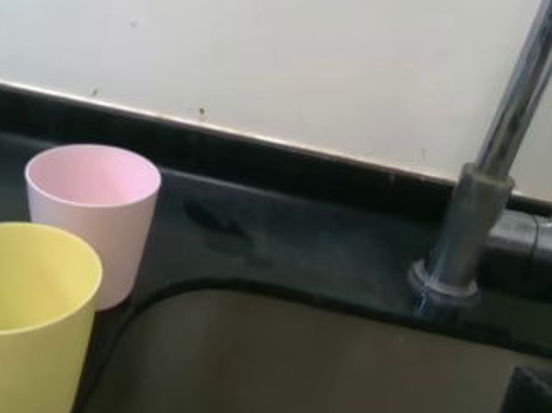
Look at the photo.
Suppose the pink cup at (93, 214) leans over sideways onto the tap at (527, 115). Which side of the pink cup at (93, 214) should be propped, left or right, camera's view?
1. left 2. right
=> 2. right
If a plate must go to the left of both the tap at (527, 115) and the pink cup at (93, 214) in the image, which one must it go beside, the tap at (527, 115) or the pink cup at (93, 214)?
1. the tap 2. the pink cup
=> 2. the pink cup
